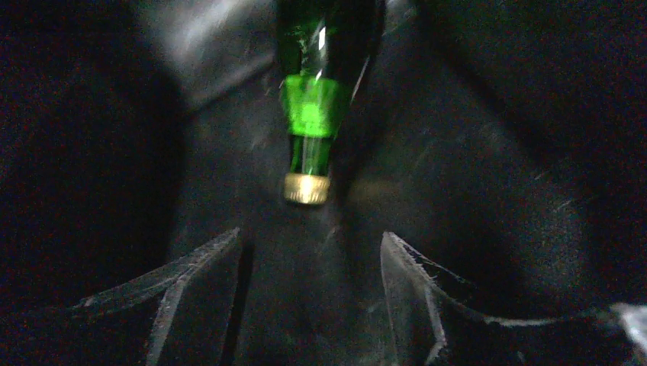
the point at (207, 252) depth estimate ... 11.4 centimetres
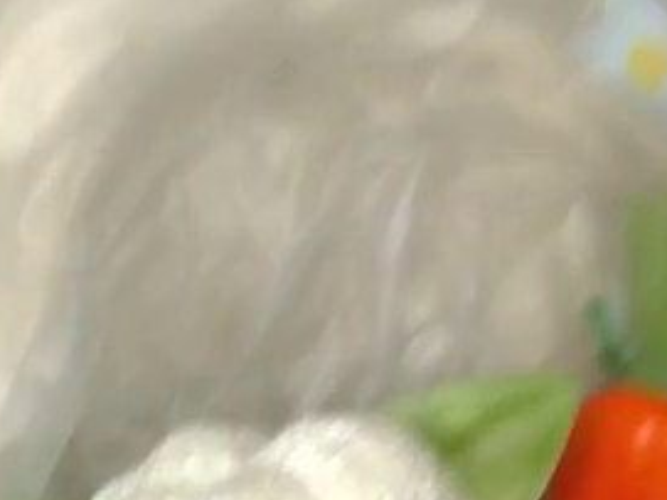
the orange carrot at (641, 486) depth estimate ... 24.6 centimetres
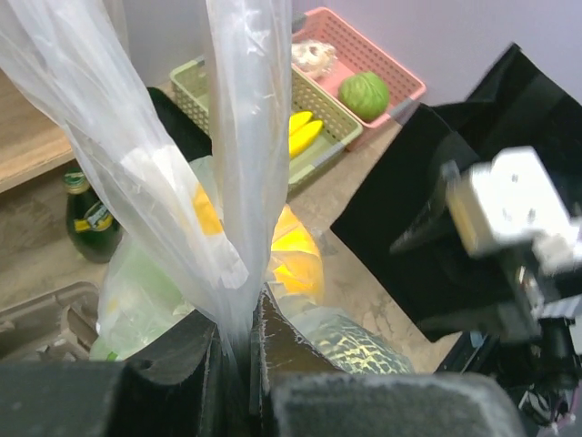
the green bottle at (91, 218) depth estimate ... 45.8 centimetres
